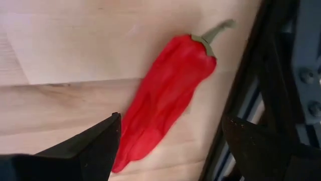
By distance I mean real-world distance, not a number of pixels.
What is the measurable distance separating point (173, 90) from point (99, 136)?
0.05 metres

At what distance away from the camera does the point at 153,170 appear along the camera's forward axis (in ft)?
0.70

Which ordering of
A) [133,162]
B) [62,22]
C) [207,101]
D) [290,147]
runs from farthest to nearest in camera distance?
1. [133,162]
2. [207,101]
3. [62,22]
4. [290,147]

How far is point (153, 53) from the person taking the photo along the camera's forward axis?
0.12 meters

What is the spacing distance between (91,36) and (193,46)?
65 mm

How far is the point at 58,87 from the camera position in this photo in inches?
4.67

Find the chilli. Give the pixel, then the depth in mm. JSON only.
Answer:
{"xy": [165, 95], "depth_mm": 109}

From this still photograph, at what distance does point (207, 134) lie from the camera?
7.62 inches

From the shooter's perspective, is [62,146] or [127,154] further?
[127,154]

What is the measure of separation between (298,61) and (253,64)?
35mm

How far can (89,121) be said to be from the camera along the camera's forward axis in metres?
0.14

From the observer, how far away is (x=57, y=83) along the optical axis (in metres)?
0.12

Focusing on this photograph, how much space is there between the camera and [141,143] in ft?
0.42

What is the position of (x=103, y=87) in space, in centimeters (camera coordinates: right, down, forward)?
(-4.3, -0.4, 12.7)

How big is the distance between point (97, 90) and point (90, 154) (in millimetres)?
70

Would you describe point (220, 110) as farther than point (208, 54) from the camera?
Yes

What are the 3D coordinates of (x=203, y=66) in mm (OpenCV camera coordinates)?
(28, -16, 101)

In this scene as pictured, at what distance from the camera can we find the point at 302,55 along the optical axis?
9.6 centimetres
